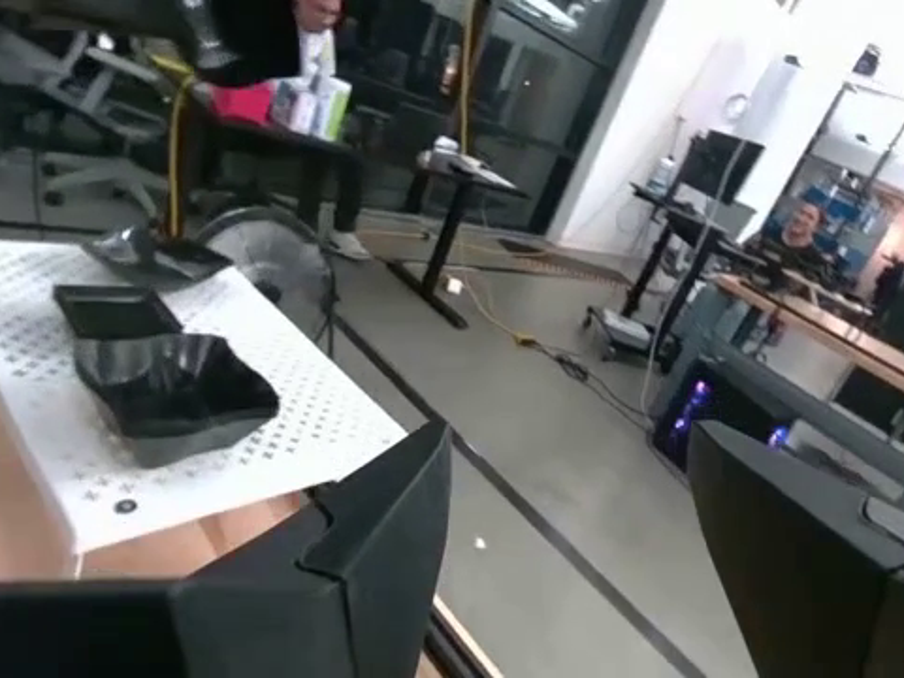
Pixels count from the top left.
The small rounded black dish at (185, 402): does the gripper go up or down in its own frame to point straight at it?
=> Down
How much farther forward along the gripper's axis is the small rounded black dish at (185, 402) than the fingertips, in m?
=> 0.238 metres
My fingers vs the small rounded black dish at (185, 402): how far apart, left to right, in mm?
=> Left by 217 millimetres
